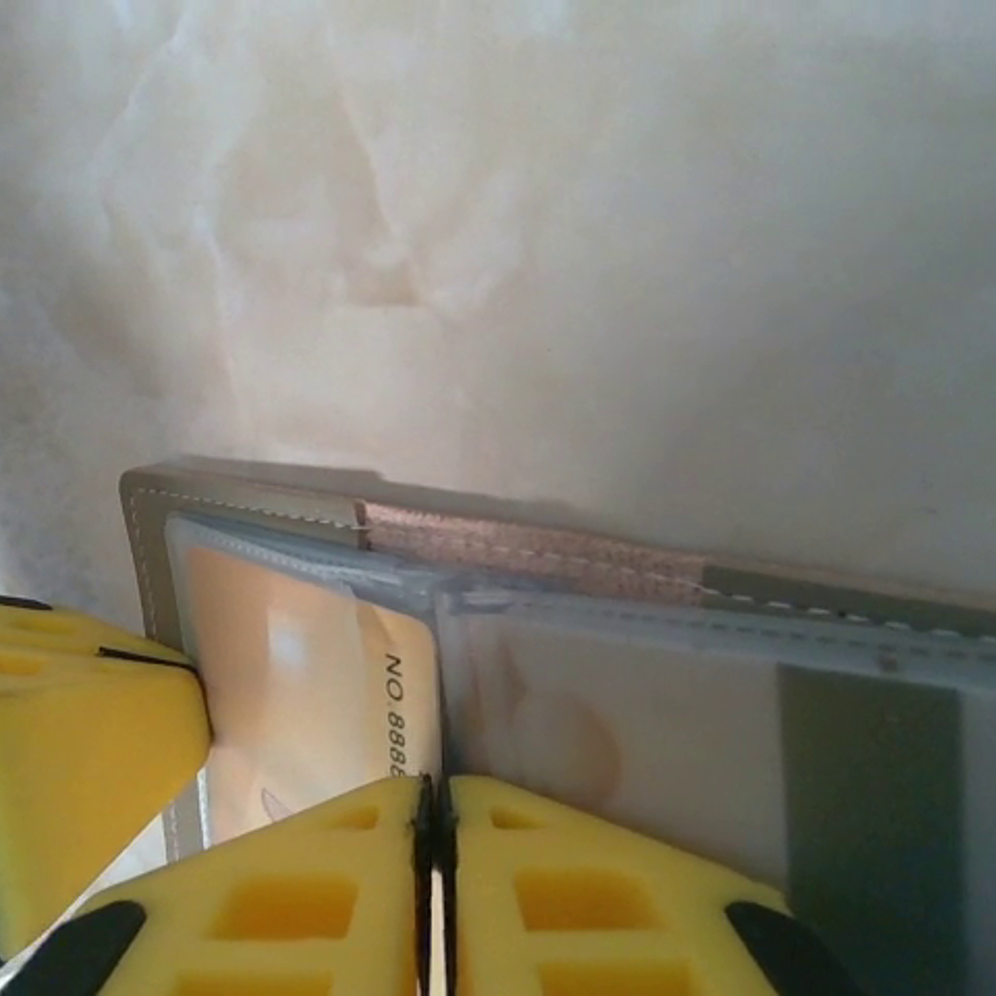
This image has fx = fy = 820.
To point the jaws dead-on at the striped card seen at (868, 799), how much should they move horizontally and vertically in the gripper's own frame? Use a full sentence.
To aim the arm at the striped card seen at (868, 799), jog it 1.4 in to the right and 0.9 in up.

What depth would a depth sensor at the camera report for the striped card seen at (868, 799)? Use a full sentence.
From the lens, the striped card seen at (868, 799) is about 2.6 in away.

